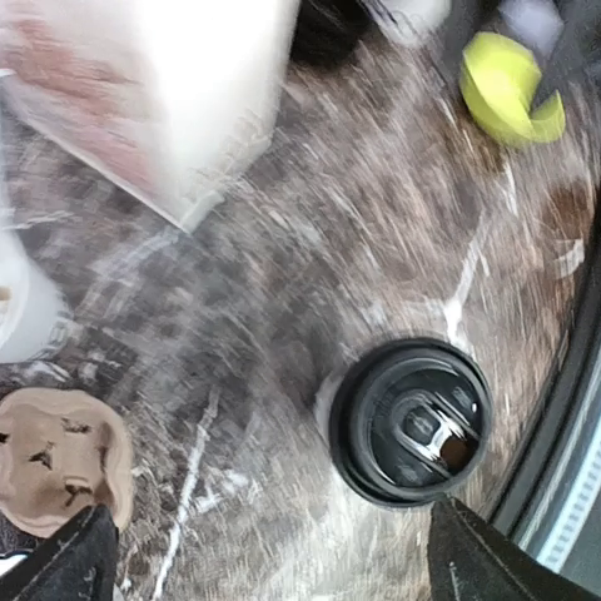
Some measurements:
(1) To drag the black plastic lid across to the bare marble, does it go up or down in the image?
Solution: up
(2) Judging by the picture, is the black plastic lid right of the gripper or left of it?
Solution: right
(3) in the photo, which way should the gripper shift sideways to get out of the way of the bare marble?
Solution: left
